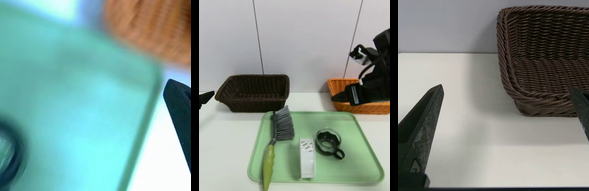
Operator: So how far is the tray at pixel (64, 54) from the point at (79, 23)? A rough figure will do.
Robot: about 4 centimeters
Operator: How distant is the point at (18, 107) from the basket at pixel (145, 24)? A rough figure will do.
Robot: about 17 centimeters
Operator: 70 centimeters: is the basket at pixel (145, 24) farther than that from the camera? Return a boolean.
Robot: false
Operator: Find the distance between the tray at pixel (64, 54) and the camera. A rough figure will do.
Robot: about 29 centimeters
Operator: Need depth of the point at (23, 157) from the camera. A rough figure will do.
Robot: about 27 centimeters
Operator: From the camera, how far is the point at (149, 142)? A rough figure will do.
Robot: about 30 centimeters
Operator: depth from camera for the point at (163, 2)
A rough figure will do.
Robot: about 31 centimeters
